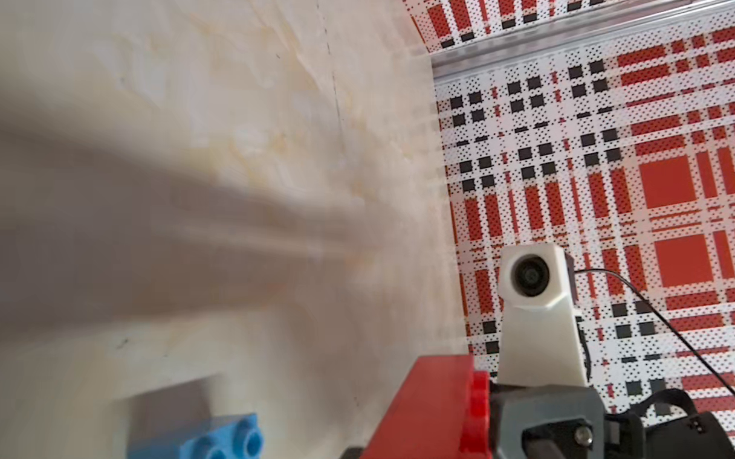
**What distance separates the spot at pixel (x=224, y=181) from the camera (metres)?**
0.188 m, roughly.

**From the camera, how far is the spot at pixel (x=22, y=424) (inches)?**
It's roughly 4.5 in from the lens.

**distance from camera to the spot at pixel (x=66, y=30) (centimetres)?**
It's about 14.0 cm away.

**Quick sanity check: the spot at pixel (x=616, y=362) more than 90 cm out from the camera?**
no

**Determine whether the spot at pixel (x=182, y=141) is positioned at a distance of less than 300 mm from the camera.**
yes

